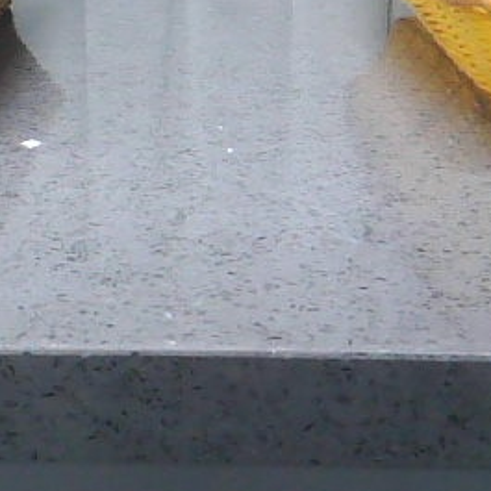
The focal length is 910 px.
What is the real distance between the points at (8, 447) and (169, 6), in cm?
66.3
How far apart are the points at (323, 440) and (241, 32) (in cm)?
65.2
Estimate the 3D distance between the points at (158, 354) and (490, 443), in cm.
9.8
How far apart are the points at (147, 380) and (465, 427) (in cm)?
9.1
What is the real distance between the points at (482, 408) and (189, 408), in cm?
8.2
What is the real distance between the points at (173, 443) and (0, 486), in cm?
6.8
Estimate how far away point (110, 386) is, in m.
0.255
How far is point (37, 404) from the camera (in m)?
0.258
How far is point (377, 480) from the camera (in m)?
0.292
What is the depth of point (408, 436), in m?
0.260
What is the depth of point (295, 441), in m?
0.261
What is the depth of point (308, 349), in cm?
25.0
